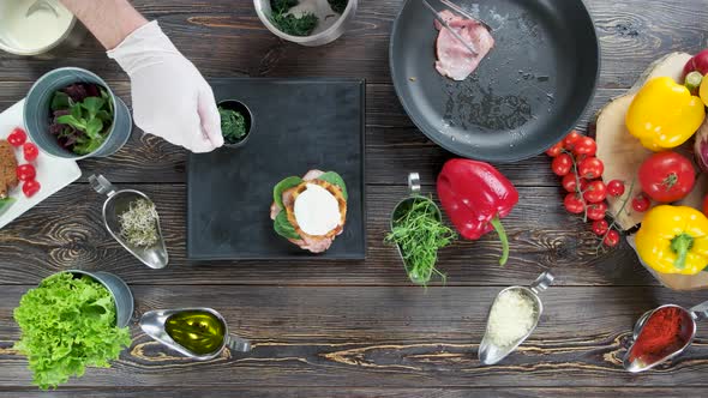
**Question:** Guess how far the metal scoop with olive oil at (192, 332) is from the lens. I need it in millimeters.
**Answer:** 966 mm

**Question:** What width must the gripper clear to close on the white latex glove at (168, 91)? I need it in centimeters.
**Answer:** 9.1 cm

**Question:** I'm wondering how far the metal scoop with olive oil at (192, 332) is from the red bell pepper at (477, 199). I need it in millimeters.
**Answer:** 385 mm

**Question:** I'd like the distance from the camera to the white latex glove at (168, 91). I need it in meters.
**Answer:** 0.899 m

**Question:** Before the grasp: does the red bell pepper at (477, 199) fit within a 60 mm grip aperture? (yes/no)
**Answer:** no

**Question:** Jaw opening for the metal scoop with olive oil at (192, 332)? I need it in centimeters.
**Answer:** 5.9 cm

